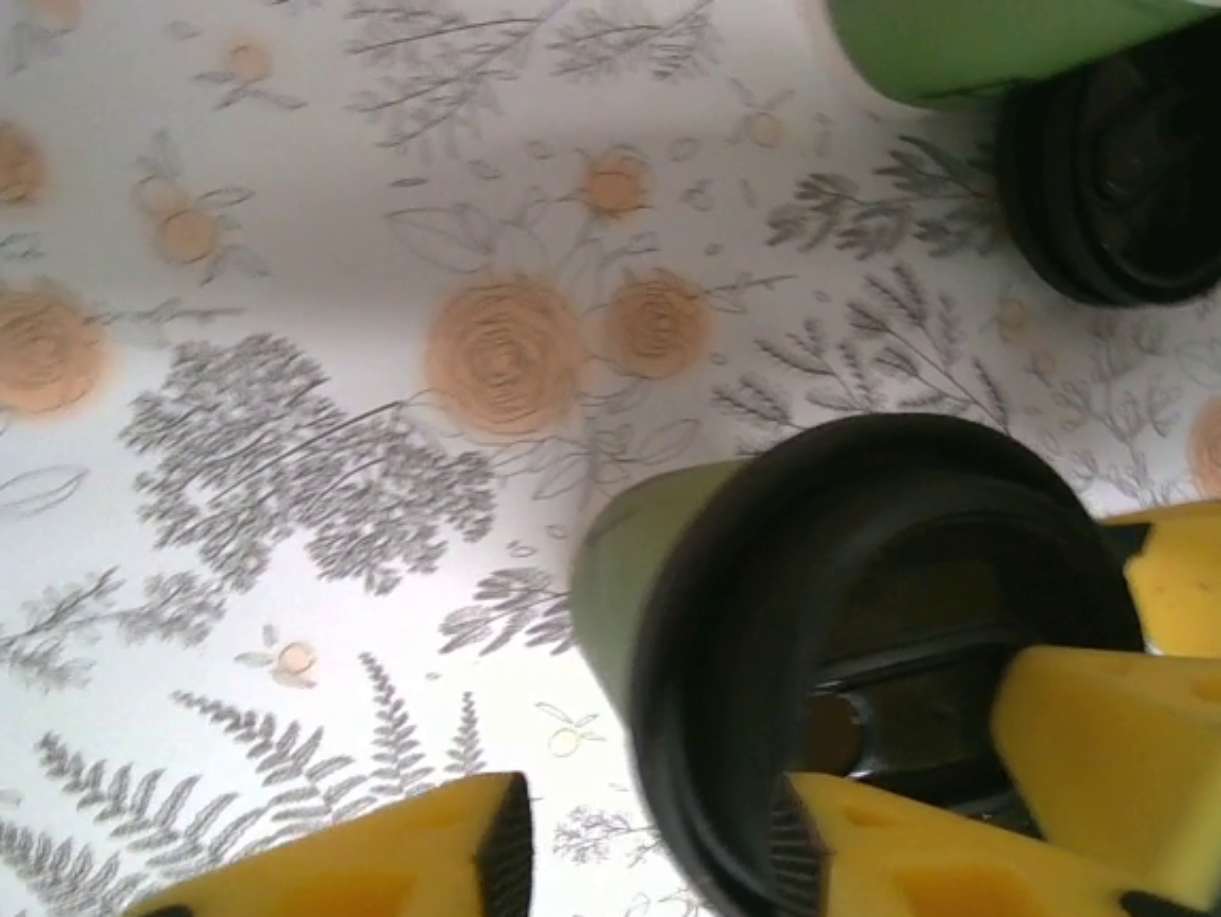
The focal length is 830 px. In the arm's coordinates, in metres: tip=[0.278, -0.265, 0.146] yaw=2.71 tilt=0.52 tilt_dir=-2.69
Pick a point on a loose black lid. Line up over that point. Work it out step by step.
Loose black lid: at (1162, 145)
Going straight down, the gripper lands at: (479, 613)
Offset right in the image ≈ 0.207 m
Offset up in the image ≈ 0.133 m
Image right, in the arm's axes = (cos(yaw), sin(yaw)) = (cos(2.71), sin(2.71)) = (-0.908, 0.418)
Image up, in the arm's axes = (-sin(yaw), cos(yaw)) = (-0.418, -0.908)
Move = offset right × image right + offset up × image up = 0.207 × (-0.908, 0.418) + 0.133 × (-0.418, -0.908) = (-0.244, -0.034) m
Target = tip + move = (0.278, -0.265) + (-0.244, -0.034) = (0.034, -0.299) m
Length of the move = √((-0.244)² + (-0.034)²) = 0.246 m
Lined up before the move (within 0.02 m)? 0.246 ≥ 0.02, so no
